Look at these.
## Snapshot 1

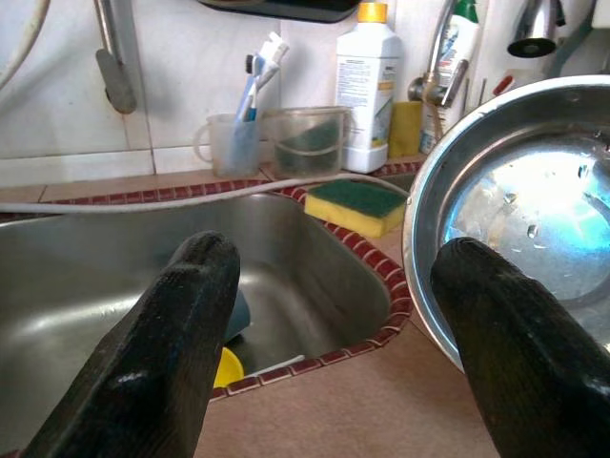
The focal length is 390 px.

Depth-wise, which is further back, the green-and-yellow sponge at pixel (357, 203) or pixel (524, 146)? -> The green-and-yellow sponge at pixel (357, 203).
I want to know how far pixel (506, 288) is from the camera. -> Approximately 7.5 centimetres.
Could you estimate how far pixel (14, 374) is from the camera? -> Approximately 40.8 centimetres.
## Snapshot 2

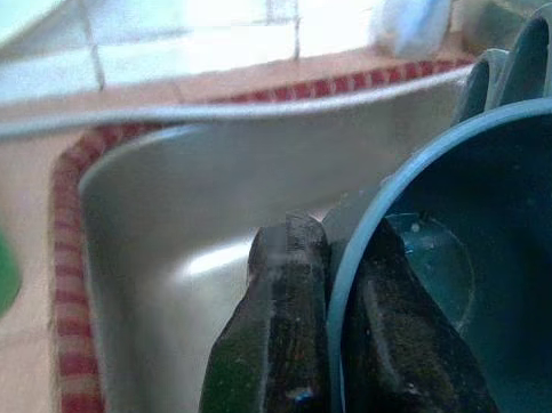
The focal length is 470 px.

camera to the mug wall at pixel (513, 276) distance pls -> Approximately 14.3 centimetres.
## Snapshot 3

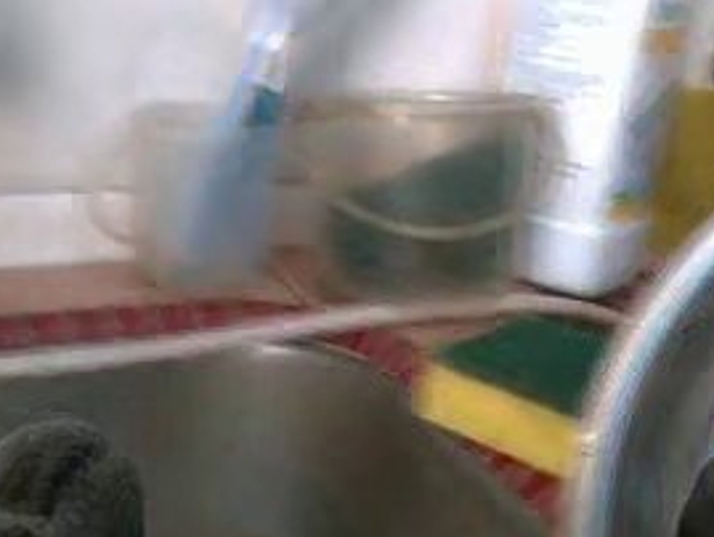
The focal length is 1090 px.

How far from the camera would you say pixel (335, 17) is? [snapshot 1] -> Approximately 53.8 centimetres.
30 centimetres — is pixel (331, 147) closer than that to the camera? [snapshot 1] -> No.
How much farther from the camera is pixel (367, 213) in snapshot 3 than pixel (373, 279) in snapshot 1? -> 11.4 centimetres.
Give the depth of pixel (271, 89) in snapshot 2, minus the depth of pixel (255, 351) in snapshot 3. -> -7.6 centimetres.
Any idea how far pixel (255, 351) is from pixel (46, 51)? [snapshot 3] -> Approximately 16.4 centimetres.
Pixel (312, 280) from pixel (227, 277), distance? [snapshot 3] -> Approximately 3.9 centimetres.
